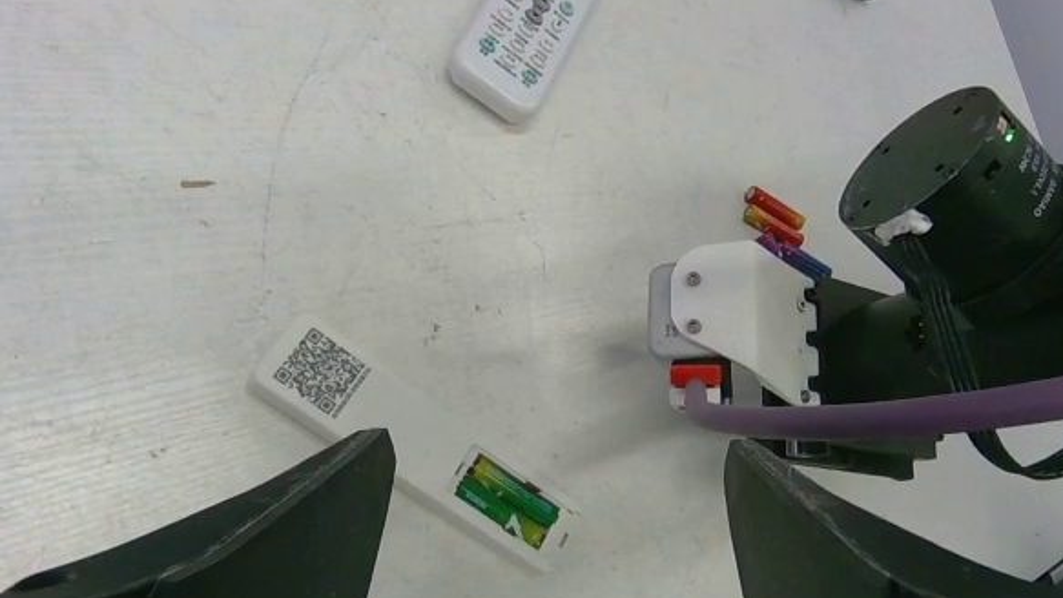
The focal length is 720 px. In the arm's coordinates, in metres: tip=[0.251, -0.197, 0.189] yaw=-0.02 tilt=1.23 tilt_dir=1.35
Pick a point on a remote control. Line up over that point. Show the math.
Remote control: at (516, 42)
Spot straight below the gripper: (357, 513)
Gap right in the image: about 0.046 m
Gap up in the image: about 0.232 m
Image right, in the arm's axes = (cos(yaw), sin(yaw)) = (cos(-0.02), sin(-0.02)) = (1.000, -0.020)
Image up, in the arm's axes = (-sin(yaw), cos(yaw)) = (0.020, 1.000)
Move = gap right * image right + gap up * image up = 0.046 * (1.000, -0.020) + 0.232 * (0.020, 1.000) = (0.051, 0.231) m
New position = tip + move = (0.251, -0.197) + (0.051, 0.231) = (0.302, 0.034) m
Length of the move = sqrt(0.051^2 + 0.231^2) = 0.237 m
Already lined up (within 0.02 m)? 0.237 >= 0.02, so no
